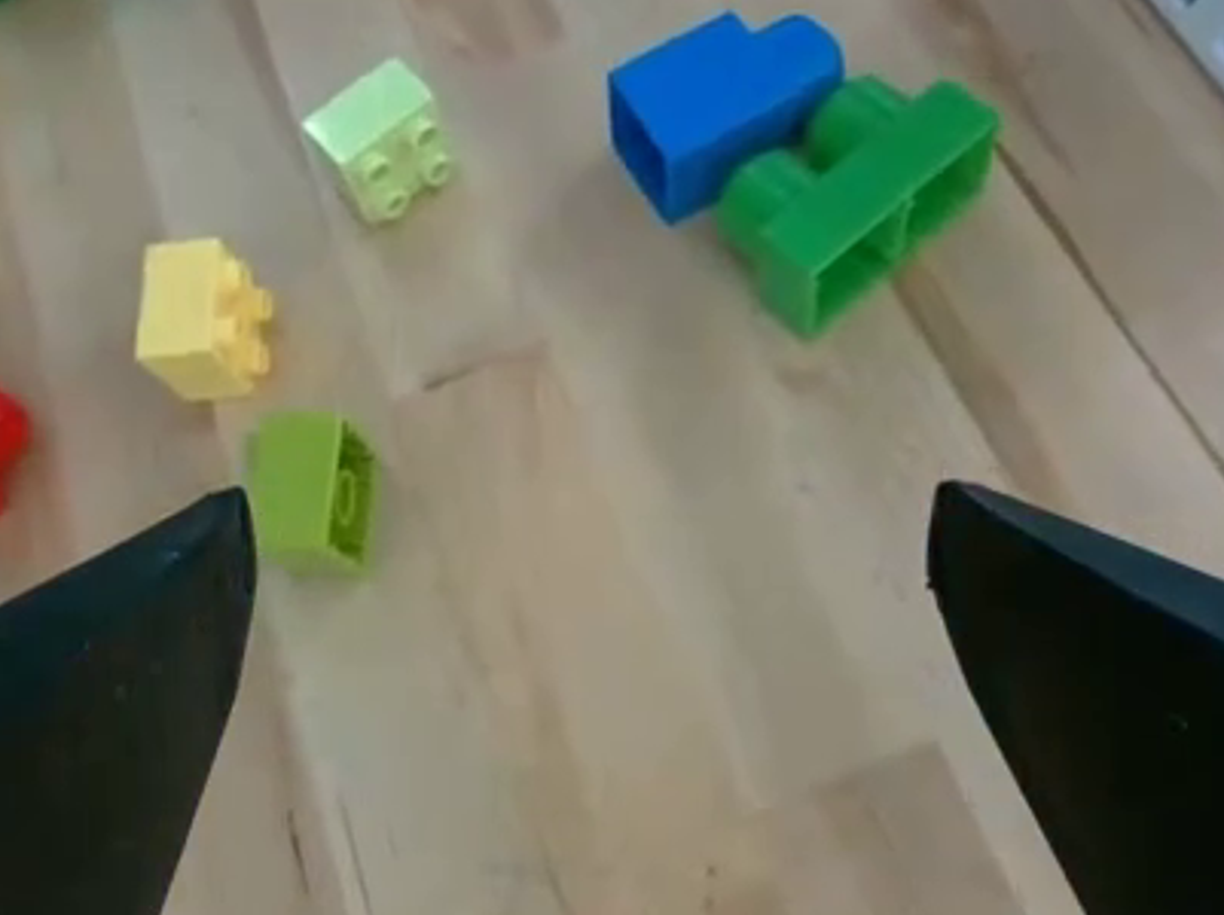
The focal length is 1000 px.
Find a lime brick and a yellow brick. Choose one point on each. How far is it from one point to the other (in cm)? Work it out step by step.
Lime brick: pixel (376, 141), depth ≈ 25.7 cm
Yellow brick: pixel (202, 318), depth ≈ 24.4 cm
Gap across the image ≈ 6.2 cm
Depth gap = 25.7 - 24.4 = 1.3 cm
Straight-line distance = √(gap across the image² + depth gap²) = √(6.2² + 1.3²) = 6.3 cm
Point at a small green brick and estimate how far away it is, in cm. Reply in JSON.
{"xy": [315, 489], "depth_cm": 22.3}
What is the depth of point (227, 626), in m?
0.096
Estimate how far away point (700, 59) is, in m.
0.253
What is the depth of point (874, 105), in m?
0.245
